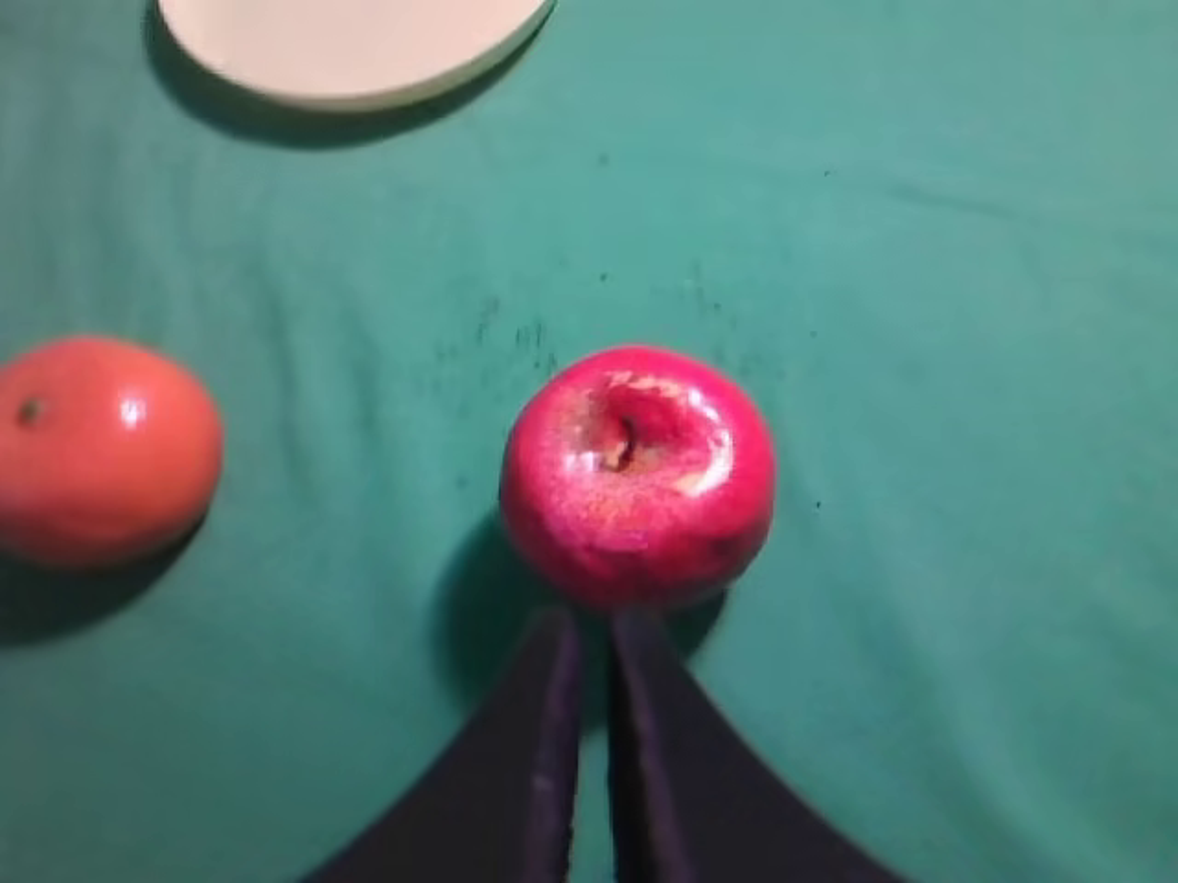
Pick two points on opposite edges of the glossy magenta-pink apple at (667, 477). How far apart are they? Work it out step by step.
Real size: about 7.2 cm
Endpoints: (503, 477), (775, 477)
Apparent size = 775 - 503 = 272 px
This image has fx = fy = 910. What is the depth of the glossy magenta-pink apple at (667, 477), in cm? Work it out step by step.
Depth = focal length * real size / apparent size = 910 * 7.2 / 272 = 24.1 cm
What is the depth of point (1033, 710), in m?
0.262
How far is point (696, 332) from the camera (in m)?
0.321
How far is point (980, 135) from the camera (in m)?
0.341
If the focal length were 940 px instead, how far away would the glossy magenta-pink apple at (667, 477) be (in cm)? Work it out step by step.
Depth = focal length * real size / apparent size = 940 * 7.2 / 272 = 24.9 cm
